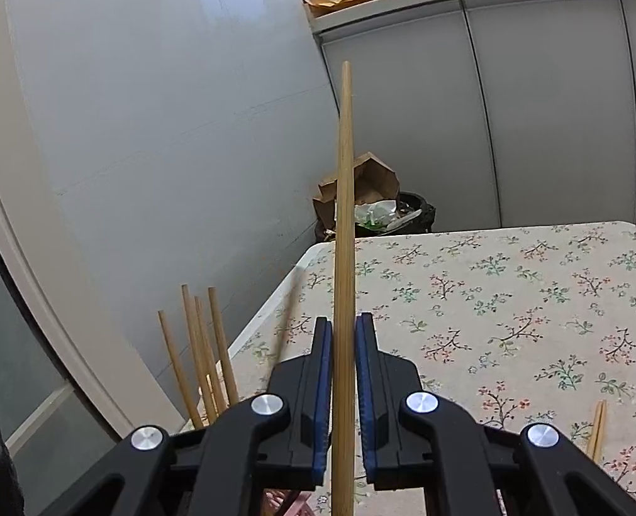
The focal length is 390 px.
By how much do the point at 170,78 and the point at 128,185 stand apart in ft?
0.66

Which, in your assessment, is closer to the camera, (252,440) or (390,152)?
(252,440)

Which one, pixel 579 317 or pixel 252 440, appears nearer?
pixel 252 440

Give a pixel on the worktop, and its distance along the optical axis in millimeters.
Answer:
(572, 322), 367 millimeters

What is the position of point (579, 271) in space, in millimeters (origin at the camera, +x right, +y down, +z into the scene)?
(344, 23, 429)

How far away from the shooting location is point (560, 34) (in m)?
0.66

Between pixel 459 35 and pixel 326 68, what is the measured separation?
14.86 inches

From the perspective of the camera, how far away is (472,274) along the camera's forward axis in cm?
51.0

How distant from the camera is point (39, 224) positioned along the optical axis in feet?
0.95

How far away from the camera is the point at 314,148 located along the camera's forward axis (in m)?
0.94

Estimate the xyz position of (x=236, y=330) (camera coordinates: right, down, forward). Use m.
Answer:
(-0.152, 0.136, 0.705)

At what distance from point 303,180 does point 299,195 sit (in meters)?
0.04

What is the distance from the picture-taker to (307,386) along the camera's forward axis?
0.09 metres

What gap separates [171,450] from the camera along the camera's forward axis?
0.07 metres

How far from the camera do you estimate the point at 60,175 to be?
0.42m

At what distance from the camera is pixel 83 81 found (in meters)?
0.43

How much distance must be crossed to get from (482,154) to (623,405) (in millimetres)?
784

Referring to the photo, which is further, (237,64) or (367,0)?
(367,0)
